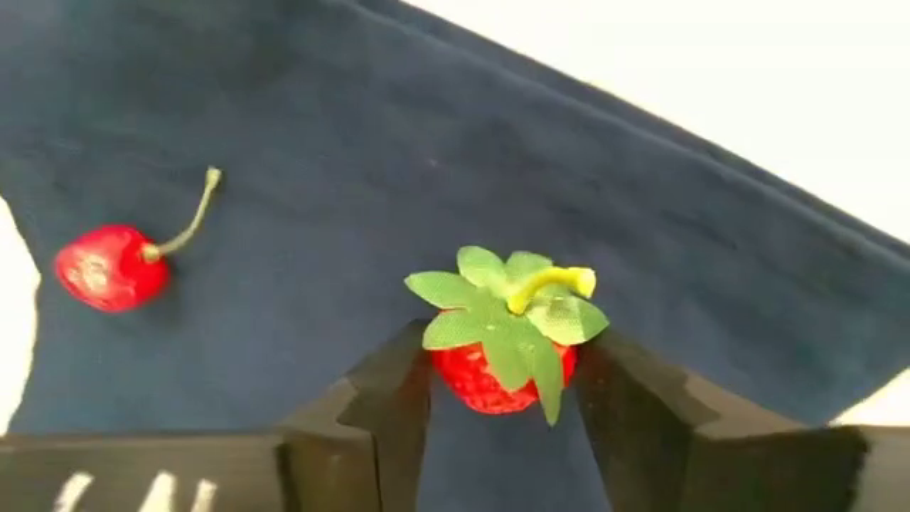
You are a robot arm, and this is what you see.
Taking x as the pixel column, increasing rightward, which object would argmax over x return: the red cherry at x=108, y=268 or the red strawberry at x=501, y=354?

The red strawberry.

Where would the red cherry at x=108, y=268 land, bottom or top, once the image is given a quarter-turn counterclockwise?

Bottom.

